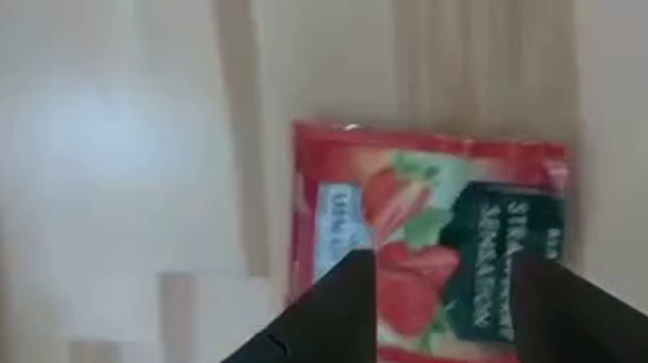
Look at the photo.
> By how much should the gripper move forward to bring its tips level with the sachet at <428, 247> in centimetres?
5.0 cm
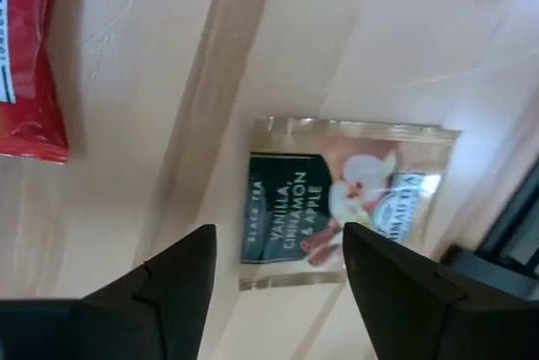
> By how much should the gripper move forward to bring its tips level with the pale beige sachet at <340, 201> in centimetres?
1.6 cm
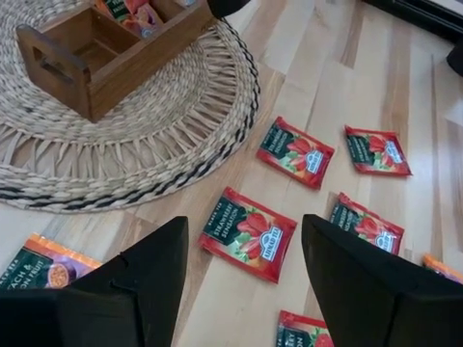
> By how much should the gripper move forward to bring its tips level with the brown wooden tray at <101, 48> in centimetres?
26.5 cm
